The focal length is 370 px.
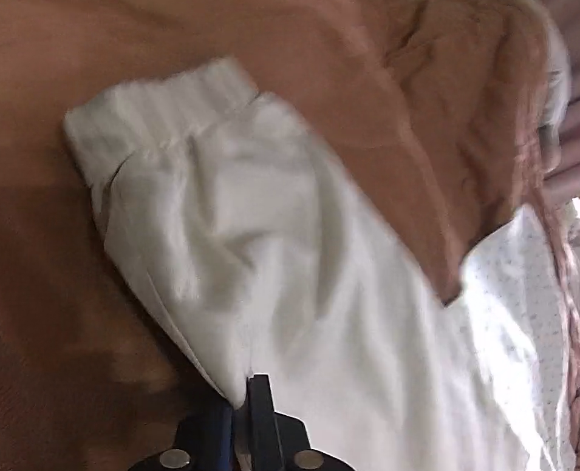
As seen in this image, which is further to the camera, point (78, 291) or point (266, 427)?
point (78, 291)

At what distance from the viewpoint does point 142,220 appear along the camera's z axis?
0.416 feet

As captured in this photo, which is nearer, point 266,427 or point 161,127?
point 266,427

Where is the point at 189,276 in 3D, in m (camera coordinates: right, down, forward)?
(-0.037, 0.015, 0.133)

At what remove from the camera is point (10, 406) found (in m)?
0.08

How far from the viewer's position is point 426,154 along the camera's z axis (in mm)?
436

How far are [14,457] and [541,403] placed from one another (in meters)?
0.69

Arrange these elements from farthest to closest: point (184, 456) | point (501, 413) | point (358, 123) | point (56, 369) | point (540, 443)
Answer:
point (540, 443) > point (501, 413) > point (358, 123) > point (56, 369) > point (184, 456)

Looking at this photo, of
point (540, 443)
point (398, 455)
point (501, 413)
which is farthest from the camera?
point (540, 443)

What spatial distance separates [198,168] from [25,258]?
0.282ft

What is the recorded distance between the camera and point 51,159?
121mm

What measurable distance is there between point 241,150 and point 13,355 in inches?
5.56

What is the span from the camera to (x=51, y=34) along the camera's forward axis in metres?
0.14

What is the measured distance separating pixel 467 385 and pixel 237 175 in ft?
0.90

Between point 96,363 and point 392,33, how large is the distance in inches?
20.96

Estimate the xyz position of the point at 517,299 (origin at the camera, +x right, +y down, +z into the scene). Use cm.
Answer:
(33.8, 7.9, 47.1)

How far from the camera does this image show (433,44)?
0.47 m

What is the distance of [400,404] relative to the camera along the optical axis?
0.686ft

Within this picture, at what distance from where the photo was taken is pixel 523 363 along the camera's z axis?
44.5cm

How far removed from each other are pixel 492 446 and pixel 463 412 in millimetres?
82

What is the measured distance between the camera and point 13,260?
0.10 metres

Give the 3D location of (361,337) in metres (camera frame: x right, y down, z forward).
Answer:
(0.041, 0.056, 0.202)

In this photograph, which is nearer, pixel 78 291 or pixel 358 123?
pixel 78 291
